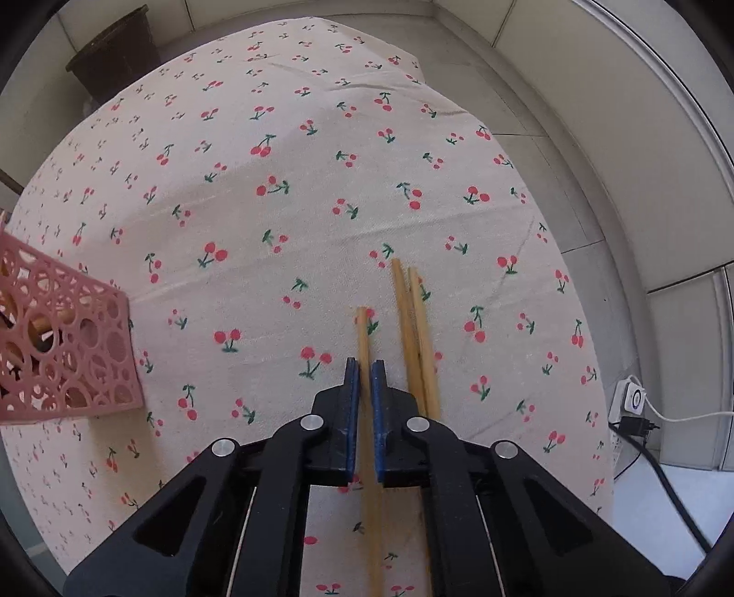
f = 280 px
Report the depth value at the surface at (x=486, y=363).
131 mm
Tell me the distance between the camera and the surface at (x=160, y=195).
127 mm
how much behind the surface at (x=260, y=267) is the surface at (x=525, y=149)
372 mm
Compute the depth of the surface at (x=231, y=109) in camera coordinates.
143 mm
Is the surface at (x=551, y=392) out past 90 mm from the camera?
Yes
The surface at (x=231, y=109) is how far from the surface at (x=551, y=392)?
268 mm
